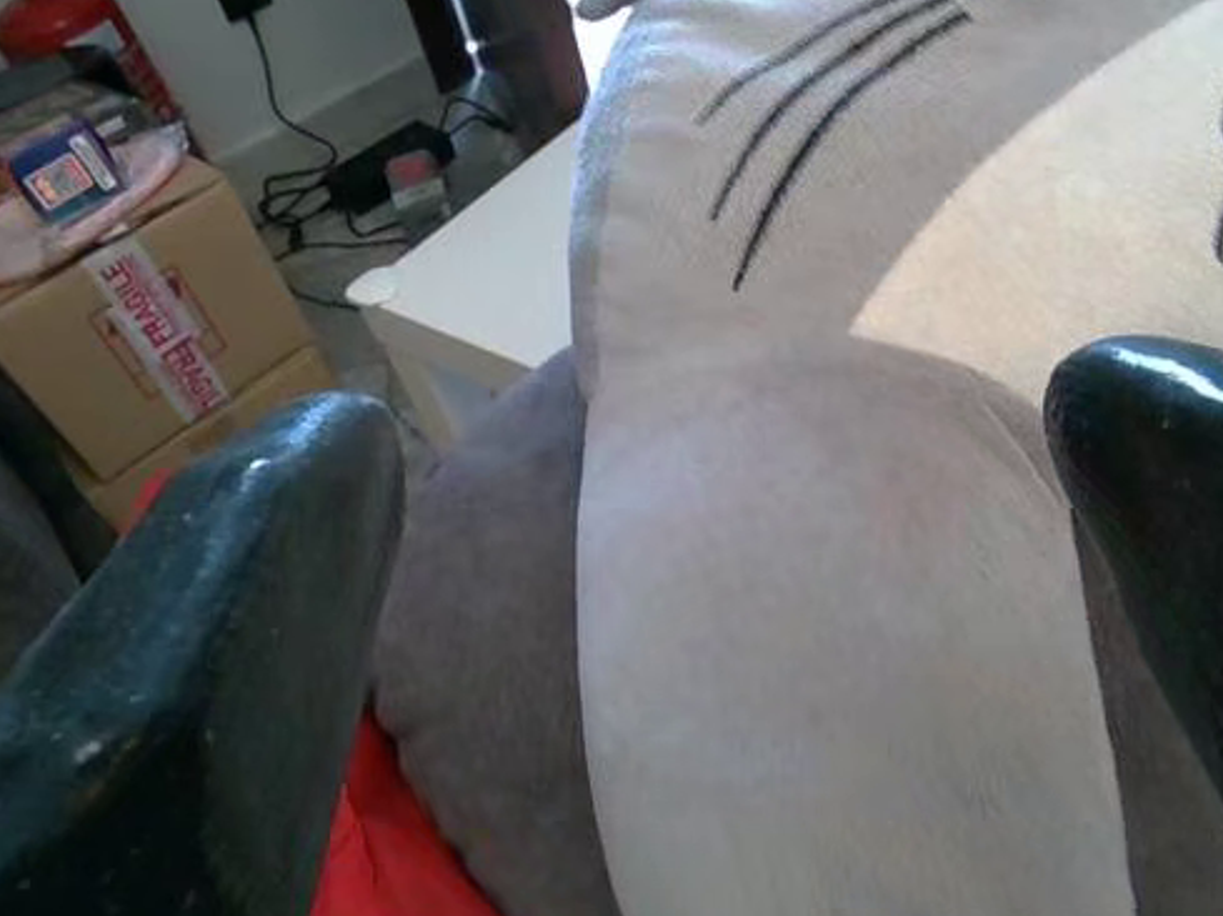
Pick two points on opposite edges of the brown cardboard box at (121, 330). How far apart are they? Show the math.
Actual size: about 23.2 cm
Endpoints: (24, 389), (262, 246)
Size in the image = sqrt((262 - 24)^2 + (389 - 246)^2) = 278 px
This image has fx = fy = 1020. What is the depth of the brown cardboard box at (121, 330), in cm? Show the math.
Depth = focal length * actual size / size in the image = 1020 * 23.2 / 278 = 85.1 cm
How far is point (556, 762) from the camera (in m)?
0.27
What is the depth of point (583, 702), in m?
0.22
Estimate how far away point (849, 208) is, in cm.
24.4
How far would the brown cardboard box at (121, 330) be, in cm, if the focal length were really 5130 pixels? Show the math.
Depth = focal length * actual size / size in the image = 5130 * 23.2 / 278 = 428.1 cm
